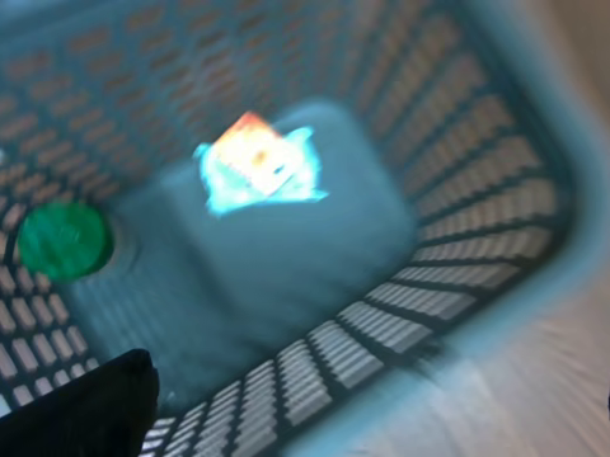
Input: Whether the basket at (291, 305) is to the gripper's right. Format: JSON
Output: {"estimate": false}
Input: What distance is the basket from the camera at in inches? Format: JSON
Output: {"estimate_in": 17.6}
